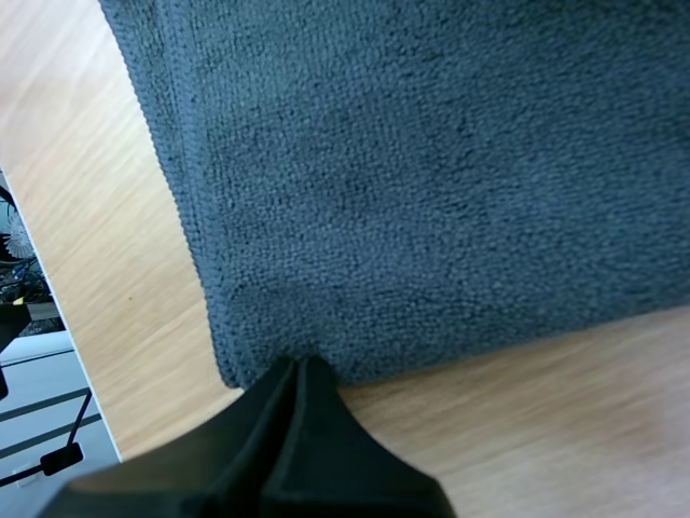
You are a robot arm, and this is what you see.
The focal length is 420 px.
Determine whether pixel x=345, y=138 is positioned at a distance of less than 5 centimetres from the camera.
No
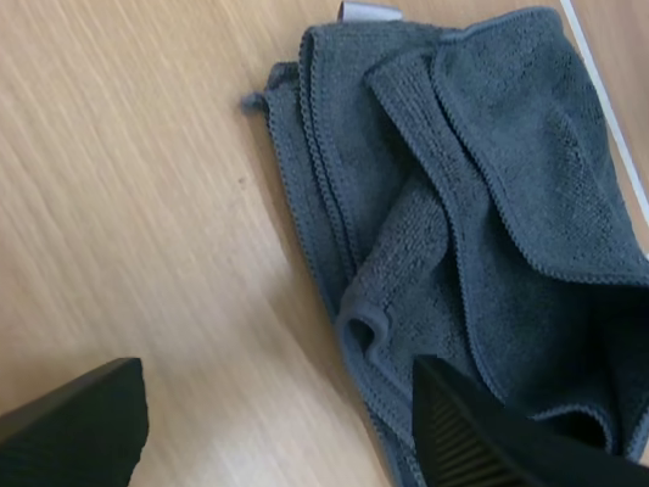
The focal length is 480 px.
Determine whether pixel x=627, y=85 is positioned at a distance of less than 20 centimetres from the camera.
No
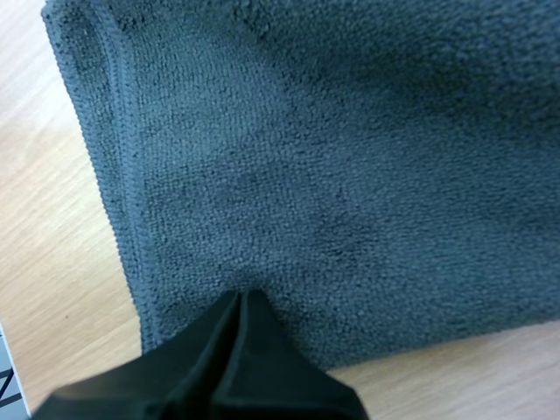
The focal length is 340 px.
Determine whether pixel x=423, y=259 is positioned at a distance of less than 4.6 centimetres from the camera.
No
